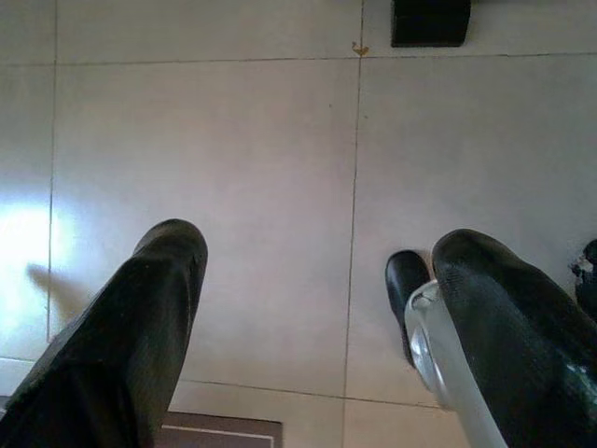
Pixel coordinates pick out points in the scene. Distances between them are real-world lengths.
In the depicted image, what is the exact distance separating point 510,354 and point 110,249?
718 millimetres

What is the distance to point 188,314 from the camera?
0.09 m

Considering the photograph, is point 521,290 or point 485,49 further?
point 485,49

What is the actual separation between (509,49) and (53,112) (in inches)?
30.13

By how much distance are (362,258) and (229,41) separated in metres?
0.42

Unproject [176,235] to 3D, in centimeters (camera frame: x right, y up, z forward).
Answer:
(-3.0, -0.3, 9.0)

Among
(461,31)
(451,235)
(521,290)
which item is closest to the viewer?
(521,290)

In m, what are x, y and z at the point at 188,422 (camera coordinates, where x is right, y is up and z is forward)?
(-0.201, -0.357, 0.665)

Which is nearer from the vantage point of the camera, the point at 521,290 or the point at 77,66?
the point at 521,290

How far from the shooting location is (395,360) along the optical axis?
622 millimetres

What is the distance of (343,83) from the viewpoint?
1.962ft

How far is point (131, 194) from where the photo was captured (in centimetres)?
66.1

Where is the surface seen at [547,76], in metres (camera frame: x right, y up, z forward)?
(0.364, 0.215, 0.560)

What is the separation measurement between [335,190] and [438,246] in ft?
1.68

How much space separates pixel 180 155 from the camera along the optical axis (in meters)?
0.64

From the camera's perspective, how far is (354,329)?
0.63 meters

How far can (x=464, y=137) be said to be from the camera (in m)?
0.58

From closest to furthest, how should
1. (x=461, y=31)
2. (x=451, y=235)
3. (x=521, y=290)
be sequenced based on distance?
(x=521, y=290) < (x=451, y=235) < (x=461, y=31)

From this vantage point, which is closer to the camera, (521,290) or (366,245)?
(521,290)

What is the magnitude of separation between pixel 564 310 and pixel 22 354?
901mm

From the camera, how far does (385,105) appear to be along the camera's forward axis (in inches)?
23.25

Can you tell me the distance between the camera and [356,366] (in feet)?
2.07

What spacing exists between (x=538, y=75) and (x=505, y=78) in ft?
0.16
